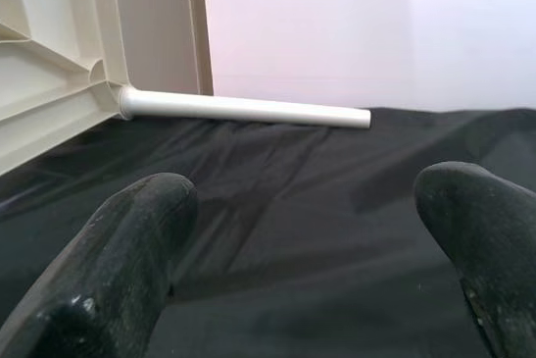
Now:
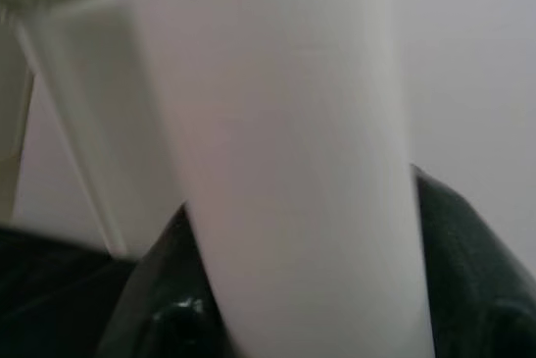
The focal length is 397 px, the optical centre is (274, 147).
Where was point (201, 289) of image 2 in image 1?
on the gripper
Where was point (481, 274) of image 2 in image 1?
on the gripper
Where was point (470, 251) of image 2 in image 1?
on the gripper
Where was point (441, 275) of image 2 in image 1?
on the gripper
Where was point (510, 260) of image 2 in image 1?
on the gripper
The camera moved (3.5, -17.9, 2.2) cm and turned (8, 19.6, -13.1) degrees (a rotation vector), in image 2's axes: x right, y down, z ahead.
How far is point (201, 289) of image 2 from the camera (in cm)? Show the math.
Same point in image 1: it moves with the camera, so can't triangulate
Depth ≈ 6.0 cm
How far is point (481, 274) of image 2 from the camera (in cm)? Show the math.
Same point in image 1: it moves with the camera, so can't triangulate
Depth ≈ 5.8 cm
